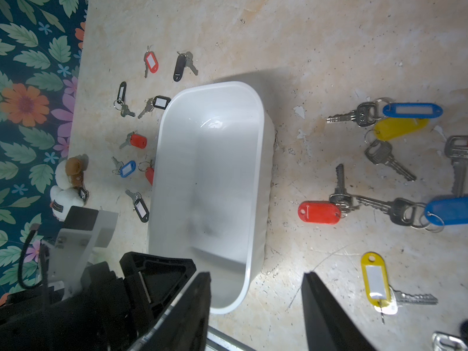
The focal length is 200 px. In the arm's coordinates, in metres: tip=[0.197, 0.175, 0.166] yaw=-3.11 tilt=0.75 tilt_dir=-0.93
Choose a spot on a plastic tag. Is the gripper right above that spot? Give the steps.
Plastic tag: pixel (319, 213)
Where the gripper would land: (311, 234)
Offset right in the image ≈ 0.011 m
Offset up in the image ≈ 0.024 m
Image right, in the arm's axes = (cos(yaw), sin(yaw)) = (cos(-3.11), sin(-3.11)) = (-1.000, -0.032)
Image up, in the arm's axes = (-sin(yaw), cos(yaw)) = (0.032, -1.000)
Move = offset right × image right + offset up × image up = 0.011 × (-1.000, -0.032) + 0.024 × (0.032, -1.000) = (-0.010, -0.024) m
Target = tip + move = (0.197, 0.175) + (-0.010, -0.024) = (0.187, 0.151) m
Distance to move = √((-0.010)² + (-0.024)²) = 0.026 m
Lined up (within 0.02 m)? 0.026 ≥ 0.02, so no
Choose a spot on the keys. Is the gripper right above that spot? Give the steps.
Keys: pixel (389, 159)
Where the gripper would land: (311, 234)
Offset right in the image ≈ 0.082 m
Offset up in the image ≈ 0.077 m
Image right, in the arm's axes = (cos(yaw), sin(yaw)) = (cos(-3.11), sin(-3.11)) = (-1.000, -0.032)
Image up, in the arm's axes = (-sin(yaw), cos(yaw)) = (0.032, -1.000)
Move = offset right × image right + offset up × image up = 0.082 × (-1.000, -0.032) + 0.077 × (0.032, -1.000) = (-0.080, -0.080) m
Target = tip + move = (0.197, 0.175) + (-0.080, -0.080) = (0.117, 0.095) m
Distance to move = √((-0.080)² + (-0.080)²) = 0.113 m
Lined up (within 0.02 m)? 0.113 ≥ 0.02, so no
